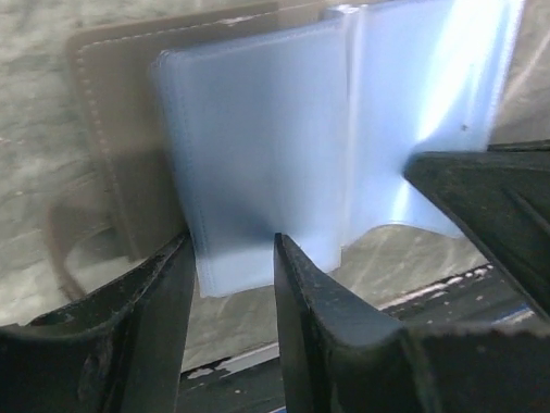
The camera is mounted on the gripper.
Which has the larger distance to the camera, point (462, 59) or point (76, 189)?
1) point (462, 59) 2) point (76, 189)
1)

Please identify which of point (207, 2) and point (185, 245) is nearest the camera.
1) point (207, 2) 2) point (185, 245)
1)

Work out how far point (27, 261) is from the camera's viewpoint.
1) 69 millimeters 2) 132 millimeters
2)

